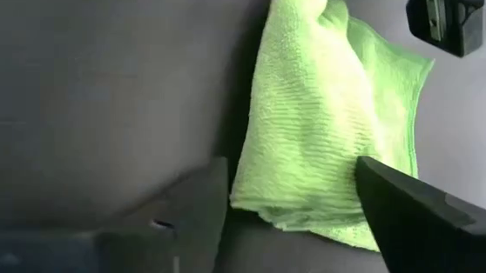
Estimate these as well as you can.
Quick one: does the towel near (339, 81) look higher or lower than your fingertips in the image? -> higher
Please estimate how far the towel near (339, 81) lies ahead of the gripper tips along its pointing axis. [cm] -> 2.2 cm
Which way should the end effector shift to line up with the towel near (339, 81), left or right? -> right
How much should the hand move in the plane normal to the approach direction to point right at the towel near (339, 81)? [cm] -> 2.2 cm right / 2.8 cm up
